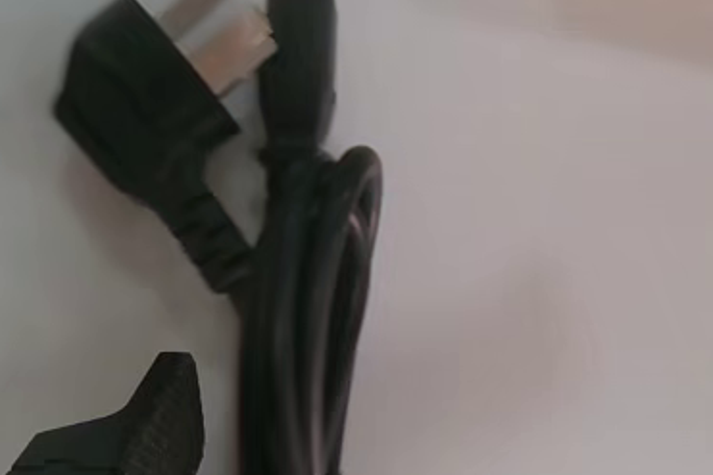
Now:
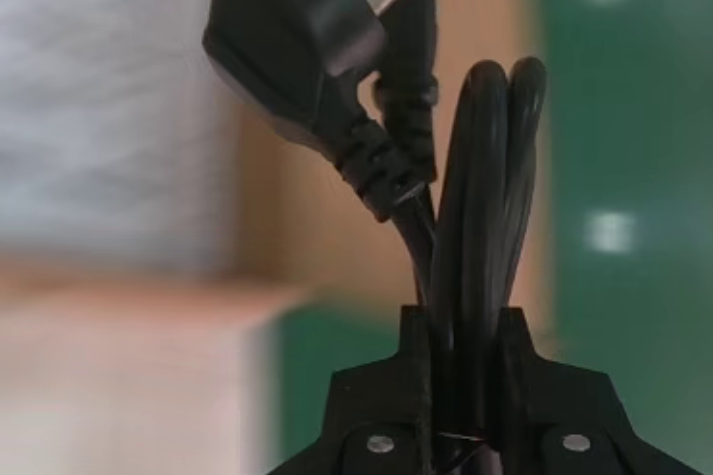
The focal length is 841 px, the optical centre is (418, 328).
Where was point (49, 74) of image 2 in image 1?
out of view
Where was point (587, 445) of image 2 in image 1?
on the gripper
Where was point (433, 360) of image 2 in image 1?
on the gripper
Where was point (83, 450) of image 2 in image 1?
out of view
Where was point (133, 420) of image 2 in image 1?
out of view
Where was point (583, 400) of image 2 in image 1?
on the gripper
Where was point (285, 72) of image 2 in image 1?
moved
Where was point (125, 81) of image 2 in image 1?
out of view
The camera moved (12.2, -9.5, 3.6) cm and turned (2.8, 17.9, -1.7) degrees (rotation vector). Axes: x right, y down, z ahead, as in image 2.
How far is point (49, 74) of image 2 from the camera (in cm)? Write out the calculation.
In image 1: out of view, so can't triangulate
Depth by eye: about 27.7 cm
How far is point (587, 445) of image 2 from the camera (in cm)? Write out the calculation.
In image 1: it moves with the camera, so can't triangulate
Depth by eye: about 11.0 cm
